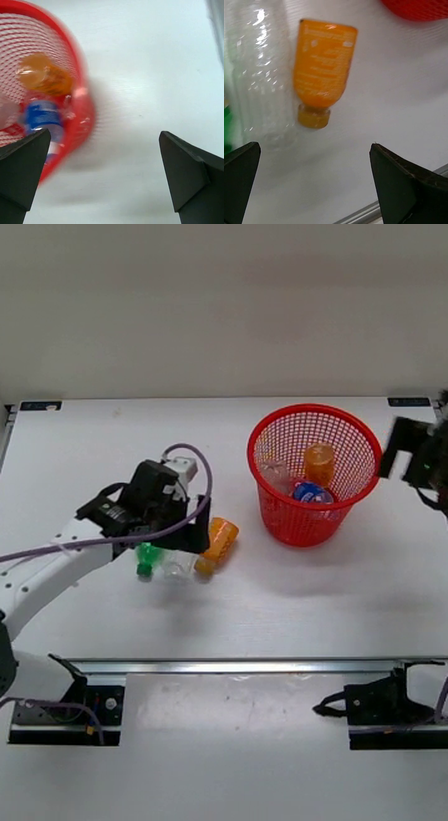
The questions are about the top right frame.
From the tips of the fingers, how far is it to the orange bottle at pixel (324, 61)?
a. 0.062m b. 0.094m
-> b. 0.094m
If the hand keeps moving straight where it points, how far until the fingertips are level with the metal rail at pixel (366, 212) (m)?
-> 0.017m
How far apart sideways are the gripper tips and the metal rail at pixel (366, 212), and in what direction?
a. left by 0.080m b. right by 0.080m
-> b. right by 0.080m
